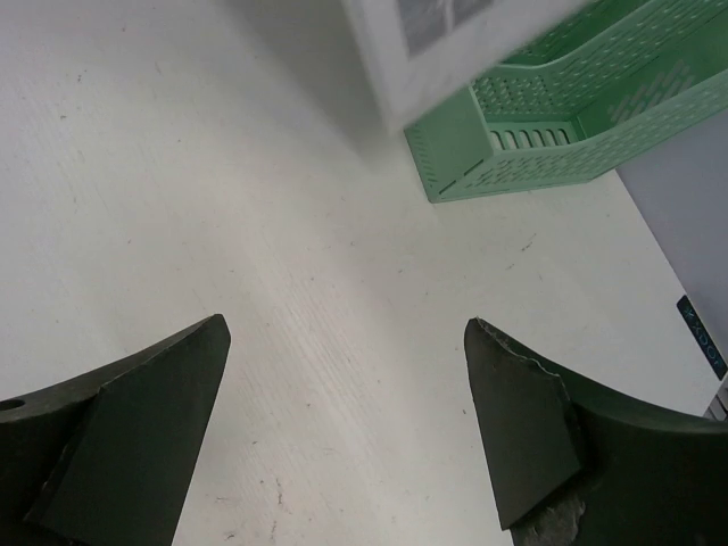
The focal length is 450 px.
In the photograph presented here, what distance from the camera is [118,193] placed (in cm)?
29.4

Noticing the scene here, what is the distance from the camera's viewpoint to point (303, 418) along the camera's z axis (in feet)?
1.002

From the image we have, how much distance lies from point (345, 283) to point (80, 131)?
0.211 m

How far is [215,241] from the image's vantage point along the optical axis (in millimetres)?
315

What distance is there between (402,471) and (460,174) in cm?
24.1

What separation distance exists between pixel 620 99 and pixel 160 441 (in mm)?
564

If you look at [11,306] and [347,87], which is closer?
[11,306]

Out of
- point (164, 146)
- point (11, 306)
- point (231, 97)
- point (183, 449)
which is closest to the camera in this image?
point (183, 449)

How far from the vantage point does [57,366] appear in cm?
25.2

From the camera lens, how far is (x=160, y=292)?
11.36 inches

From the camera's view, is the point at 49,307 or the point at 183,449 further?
the point at 49,307

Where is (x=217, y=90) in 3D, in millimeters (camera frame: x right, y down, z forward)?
(-116, -150, 351)

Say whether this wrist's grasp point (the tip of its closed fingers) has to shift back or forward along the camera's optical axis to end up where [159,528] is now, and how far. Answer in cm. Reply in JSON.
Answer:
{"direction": "back", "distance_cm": 4.7}

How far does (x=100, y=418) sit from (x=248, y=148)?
0.986ft

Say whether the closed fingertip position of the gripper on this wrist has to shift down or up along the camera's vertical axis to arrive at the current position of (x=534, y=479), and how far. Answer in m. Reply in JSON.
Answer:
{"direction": "down", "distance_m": 0.025}

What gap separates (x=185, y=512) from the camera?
0.848 feet

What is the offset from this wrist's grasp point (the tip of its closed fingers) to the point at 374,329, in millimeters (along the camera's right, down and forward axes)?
(14, 22, 201)

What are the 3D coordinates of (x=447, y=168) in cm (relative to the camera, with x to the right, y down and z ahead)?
(7.2, -9.7, 38.8)

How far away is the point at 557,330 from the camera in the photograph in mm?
441

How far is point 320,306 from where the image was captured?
0.336m

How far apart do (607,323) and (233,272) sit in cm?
39.6

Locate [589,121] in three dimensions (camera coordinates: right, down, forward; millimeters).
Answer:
(268, -189, 525)

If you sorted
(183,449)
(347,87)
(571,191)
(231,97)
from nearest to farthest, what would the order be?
(183,449) → (231,97) → (347,87) → (571,191)

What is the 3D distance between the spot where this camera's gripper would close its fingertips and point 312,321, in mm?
183

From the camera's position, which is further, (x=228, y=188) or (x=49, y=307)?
(x=228, y=188)

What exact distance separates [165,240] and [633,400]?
28.9 cm

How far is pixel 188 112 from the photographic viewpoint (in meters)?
0.334
